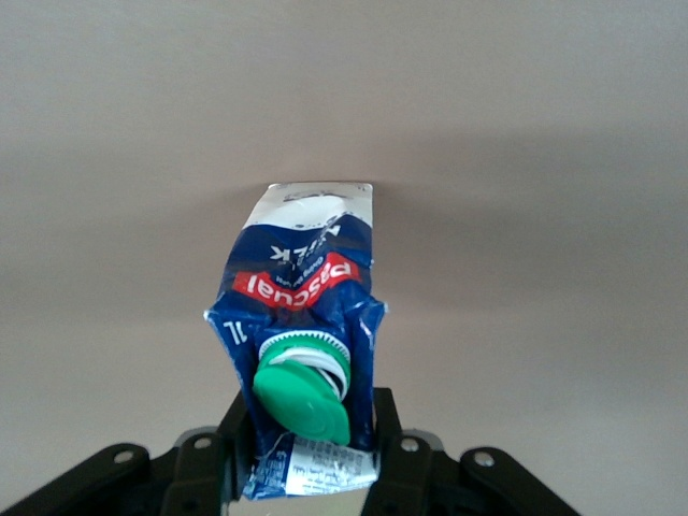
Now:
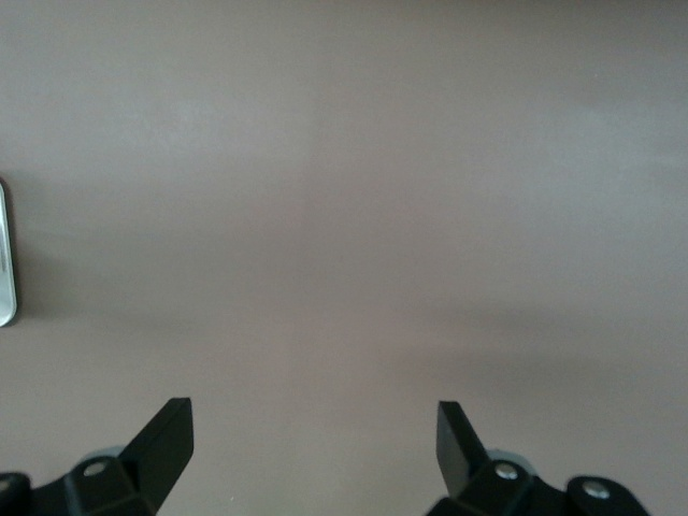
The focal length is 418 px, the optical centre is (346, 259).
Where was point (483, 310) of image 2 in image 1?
[618, 252]
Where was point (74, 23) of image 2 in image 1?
out of view
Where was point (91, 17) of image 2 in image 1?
out of view
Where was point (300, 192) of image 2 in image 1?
[287, 85]
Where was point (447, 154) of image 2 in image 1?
out of view
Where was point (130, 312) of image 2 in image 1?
[53, 322]
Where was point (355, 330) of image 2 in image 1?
[409, 306]
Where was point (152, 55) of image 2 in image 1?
out of view
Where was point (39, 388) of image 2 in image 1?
out of view
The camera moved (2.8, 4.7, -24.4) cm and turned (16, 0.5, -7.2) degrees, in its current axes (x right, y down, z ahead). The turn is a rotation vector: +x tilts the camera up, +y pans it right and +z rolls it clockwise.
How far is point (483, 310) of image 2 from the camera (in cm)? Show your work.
Match in image 1: (618, 252)
Lens distortion: small
Without the rotation = (618, 252) rotated by (-16, -0.5, 7.2) degrees = (617, 407)
Shift in x = 617 - 483 = 134 px
Pixels from centre = 617 - 346 = 271 px
Depth = (focal length × move right - pixels from centre × move ahead) / shift = (418 × 2.8 - 271 × (-24.4)) / 134 = (1170.4 - (-6612.4)) / 134 = 7782.8 / 134 = 58.1 cm
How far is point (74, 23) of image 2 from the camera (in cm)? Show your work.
Match in image 1: out of view, so can't triangulate
Estimated depth ≈ 52.8 cm
